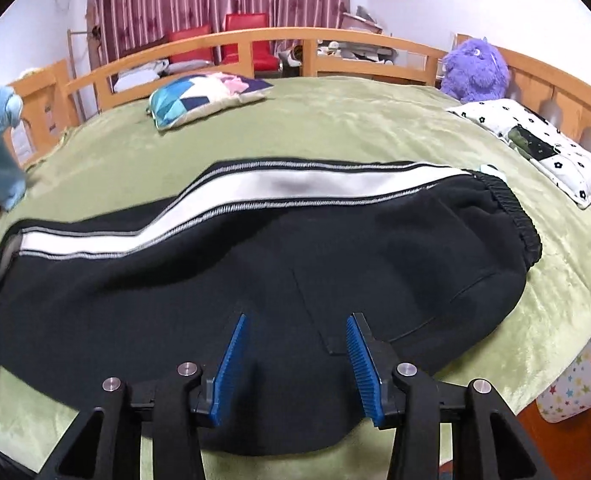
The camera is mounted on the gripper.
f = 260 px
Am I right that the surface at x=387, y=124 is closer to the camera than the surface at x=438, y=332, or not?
No.

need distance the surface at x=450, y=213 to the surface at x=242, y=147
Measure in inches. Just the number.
14.7

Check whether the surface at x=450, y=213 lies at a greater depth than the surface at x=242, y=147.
No.

